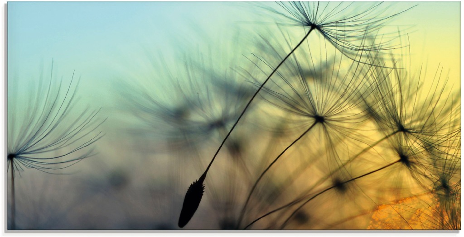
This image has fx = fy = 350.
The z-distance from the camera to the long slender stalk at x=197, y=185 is 0.020 m.
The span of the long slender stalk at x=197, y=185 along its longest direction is 0.014 m.
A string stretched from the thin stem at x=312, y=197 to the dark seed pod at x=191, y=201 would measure 0.007 m.
